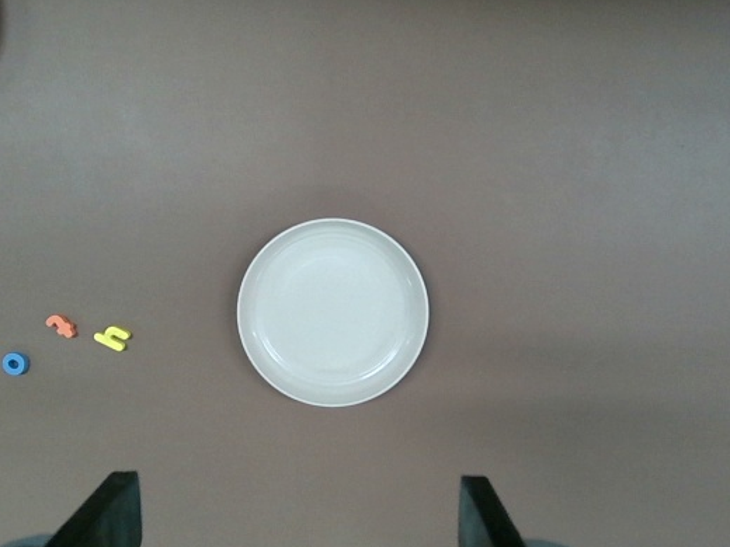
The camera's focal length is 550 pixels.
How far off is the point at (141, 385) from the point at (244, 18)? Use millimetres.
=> 406 millimeters
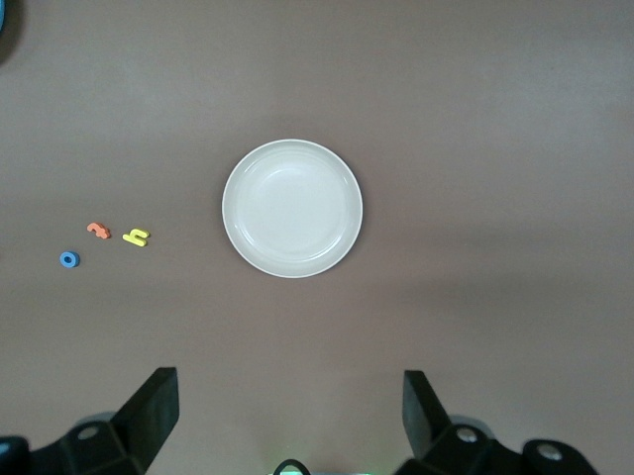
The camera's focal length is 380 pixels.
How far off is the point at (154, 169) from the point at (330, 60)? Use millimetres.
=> 296 millimeters
